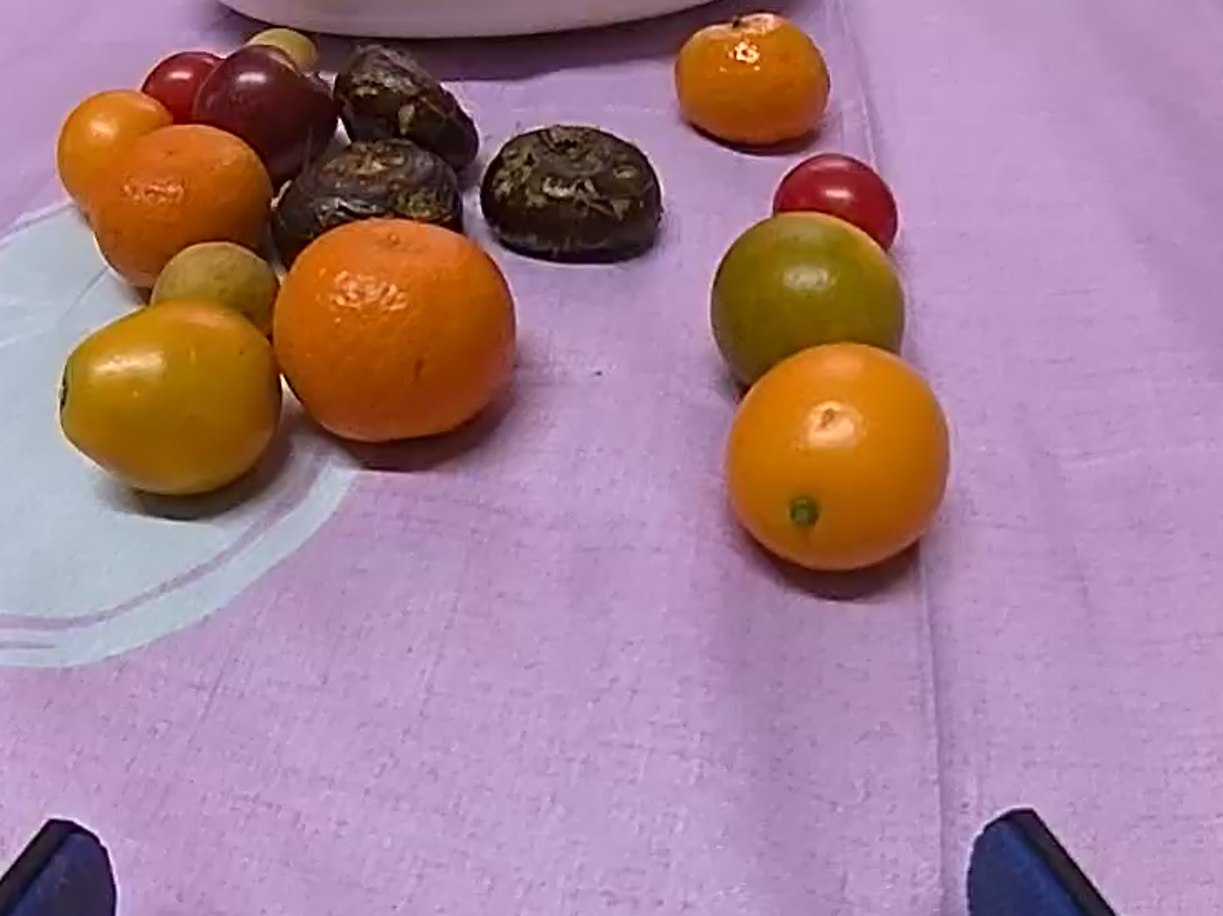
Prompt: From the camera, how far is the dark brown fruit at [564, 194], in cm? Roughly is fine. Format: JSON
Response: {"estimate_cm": 22}

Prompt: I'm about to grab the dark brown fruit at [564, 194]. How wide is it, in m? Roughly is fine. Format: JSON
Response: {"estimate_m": 0.04}

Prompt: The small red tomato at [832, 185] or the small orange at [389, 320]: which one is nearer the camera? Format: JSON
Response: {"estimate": "small orange"}

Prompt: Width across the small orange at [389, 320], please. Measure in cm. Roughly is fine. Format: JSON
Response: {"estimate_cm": 4}

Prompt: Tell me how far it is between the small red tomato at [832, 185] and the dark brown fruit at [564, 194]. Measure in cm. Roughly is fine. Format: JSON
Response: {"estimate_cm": 6}

